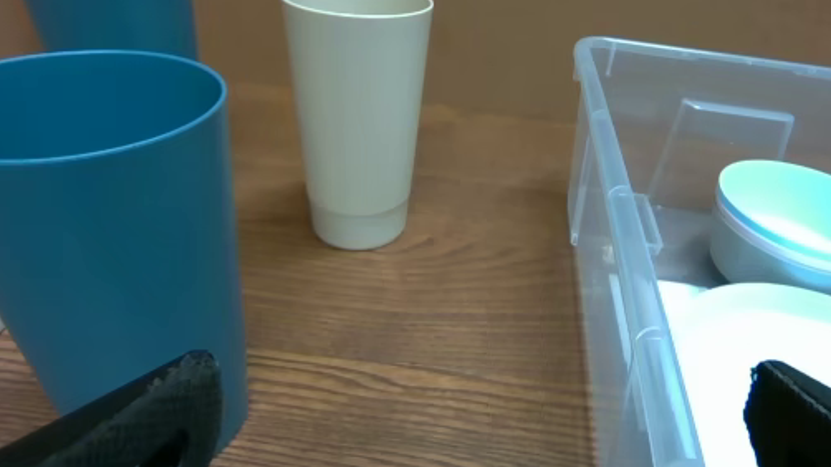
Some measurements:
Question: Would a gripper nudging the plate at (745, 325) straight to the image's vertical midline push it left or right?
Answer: Left.

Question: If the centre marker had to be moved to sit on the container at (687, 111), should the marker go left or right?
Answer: Right.

